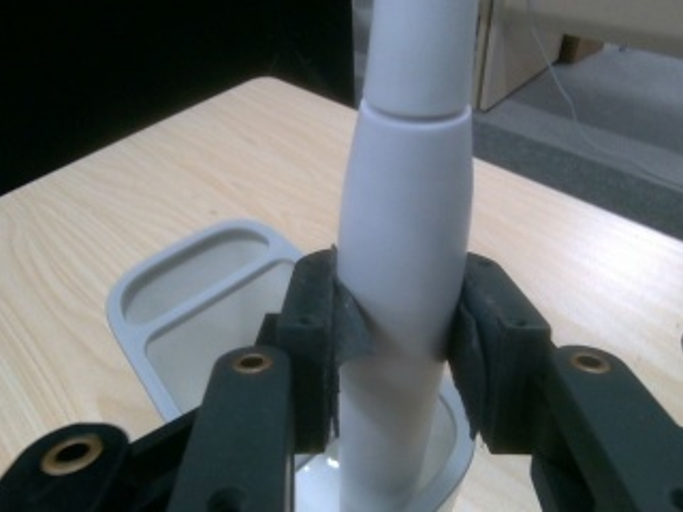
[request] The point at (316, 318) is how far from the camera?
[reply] 7.4 cm
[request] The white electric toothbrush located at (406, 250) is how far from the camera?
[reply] 8.0 cm
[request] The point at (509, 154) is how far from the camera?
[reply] 152.9 cm
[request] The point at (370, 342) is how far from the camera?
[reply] 8.6 cm
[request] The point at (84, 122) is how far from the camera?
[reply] 73.8 cm
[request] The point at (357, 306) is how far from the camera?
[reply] 8.8 cm
